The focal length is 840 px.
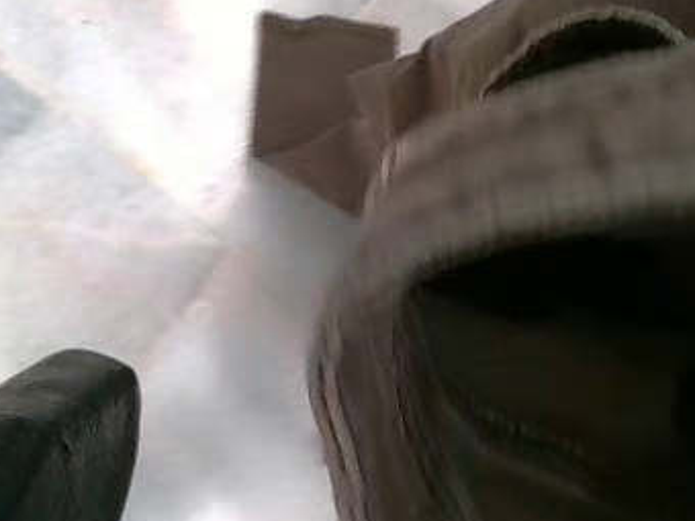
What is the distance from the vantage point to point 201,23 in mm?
689

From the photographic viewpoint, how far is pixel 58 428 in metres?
0.073

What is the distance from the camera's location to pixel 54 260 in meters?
0.633

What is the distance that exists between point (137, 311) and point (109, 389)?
0.587 meters

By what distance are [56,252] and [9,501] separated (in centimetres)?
60.5

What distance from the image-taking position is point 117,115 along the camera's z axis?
2.157 feet

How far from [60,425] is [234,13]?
66.7 centimetres

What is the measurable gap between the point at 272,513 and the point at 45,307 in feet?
0.802

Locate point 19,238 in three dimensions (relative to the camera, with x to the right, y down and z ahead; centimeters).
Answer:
(-24.6, -1.6, 62.4)

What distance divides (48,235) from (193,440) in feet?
0.635

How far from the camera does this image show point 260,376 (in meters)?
0.680

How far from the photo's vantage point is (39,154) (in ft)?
2.079

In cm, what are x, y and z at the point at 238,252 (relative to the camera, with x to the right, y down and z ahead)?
(-9.0, -0.5, 69.1)

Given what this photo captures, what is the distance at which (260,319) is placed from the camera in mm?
688

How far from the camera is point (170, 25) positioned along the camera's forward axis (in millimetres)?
679

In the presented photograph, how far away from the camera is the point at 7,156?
0.625m

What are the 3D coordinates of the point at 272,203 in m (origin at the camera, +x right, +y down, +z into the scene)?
(-0.063, -0.047, 0.705)

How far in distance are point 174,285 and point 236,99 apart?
0.162 m
